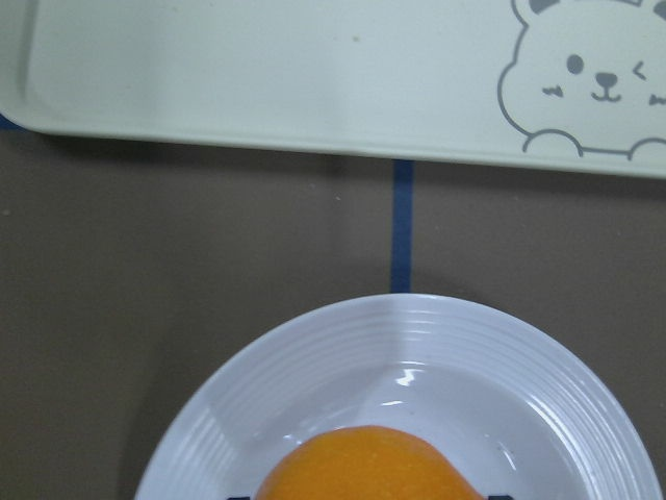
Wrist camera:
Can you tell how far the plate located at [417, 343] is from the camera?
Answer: 0.212 m
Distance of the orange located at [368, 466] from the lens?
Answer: 0.151 m
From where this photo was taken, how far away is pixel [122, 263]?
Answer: 0.233 m
